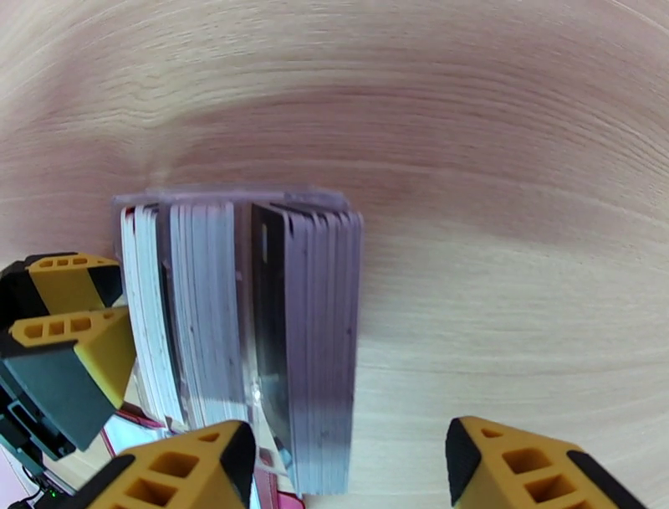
> Find the depth of point x=344, y=253. Use metres. Answer in JSON.
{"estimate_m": 0.077}
> How far away from the viewer does point x=552, y=320 sit in metres? Answer in JSON.
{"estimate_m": 0.149}
> Is it the case that point x=356, y=185 lies farther from the camera than point x=314, y=336? Answer in JSON.
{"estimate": true}
> How far into the scene is point x=93, y=183, counting from the camera in metres? Answer in JSON.
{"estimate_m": 0.165}
> Is the distance from the camera to point x=341, y=290 smaller than the distance from the camera to point x=627, y=235? Answer in JSON.
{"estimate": true}
